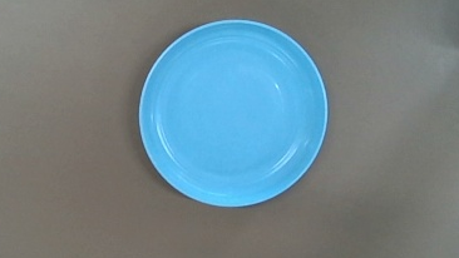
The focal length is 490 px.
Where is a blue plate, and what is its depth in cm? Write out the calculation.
Pixel: (232, 105)
Opposite edges: (139, 113), (326, 113)
Apparent size = 326 - 139 = 187 px
True size ≈ 20.0 cm
Distance from the camera = focal length × true size / apparent size = 490 × 20.0 / 187 = 52.4 cm
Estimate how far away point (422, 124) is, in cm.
53.5
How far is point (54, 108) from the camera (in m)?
0.541
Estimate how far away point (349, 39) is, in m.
0.521
